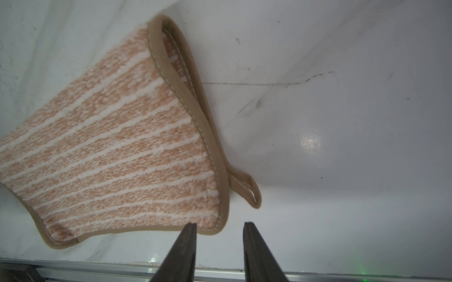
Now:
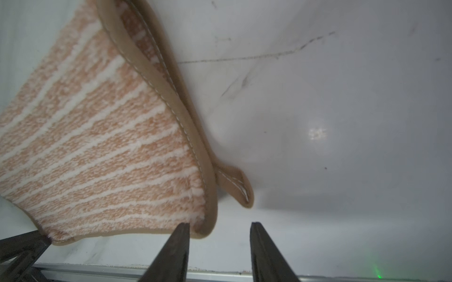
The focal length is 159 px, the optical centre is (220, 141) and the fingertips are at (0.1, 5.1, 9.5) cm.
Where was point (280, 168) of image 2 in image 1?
[284, 175]
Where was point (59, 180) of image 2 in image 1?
[77, 178]
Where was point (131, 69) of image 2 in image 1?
[168, 88]
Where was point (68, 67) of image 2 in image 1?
[111, 82]
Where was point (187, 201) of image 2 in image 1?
[202, 201]
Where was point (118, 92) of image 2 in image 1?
[152, 105]
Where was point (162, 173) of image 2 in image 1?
[181, 176]
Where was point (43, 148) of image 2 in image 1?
[67, 148]
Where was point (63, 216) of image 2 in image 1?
[75, 212]
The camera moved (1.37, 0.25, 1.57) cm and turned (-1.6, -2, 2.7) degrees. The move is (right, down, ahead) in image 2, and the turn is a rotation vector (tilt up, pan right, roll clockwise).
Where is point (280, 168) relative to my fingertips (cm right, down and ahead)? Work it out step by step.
Match in image 1: (284, 175)
Lens distortion: small
With the camera's turn undone = (284, 175) rotated by (1.6, 2, -2.7) degrees = (292, 168)
Disparity in x = 292 − 280 = 12 px
Pixels from centre = 292 − 220 = 72 px
Depth = (focal length × move right − pixels from centre × move ahead) / disparity = (159 × 1.37 − 72 × 1.57) / 12 = (217.83 − 113.04) / 12 = 104.79 / 12 = 8.7 cm
Right of the camera = (x − centre x) × depth / focal length = (280 − 220) × 8.7 / 159 = 3.3 cm
Down from the camera = (y − centre y) × depth / focal length = (168 − 141) × 8.7 / 159 = 1.5 cm
Offset = (right, down, depth) − fingertips = (3.3, 1.5, 8.7) − (0.1, 5.1, 9.5) = (3.2, -3.6, -0.8) cm
Between the fingers? no
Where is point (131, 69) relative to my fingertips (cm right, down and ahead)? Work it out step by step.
Match in image 1: (168, 88)
Lens distortion: small
With the camera's turn undone = (168, 88) rotated by (1.6, 2, -2.7) degrees = (171, 86)
Disparity in x = 171 − 131 = 40 px
Pixels from centre = 171 − 220 = -49 px
Depth = (focal length × move right − pixels from centre × move ahead) / disparity = (159 × 1.37 − (-49) × 1.57) / 40 = (217.83 − (-76.93)) / 40 = 294.76 / 40 = 7.4 cm
Right of the camera ≈ -4.1 cm
Down from the camera ≈ -3.1 cm
Offset = (right, down, depth) − fingertips = (-4.1, -3.1, 7.4) − (0.1, 5.1, 9.5) = (-4.2, -8.2, -2.1) cm
Between the fingers? no
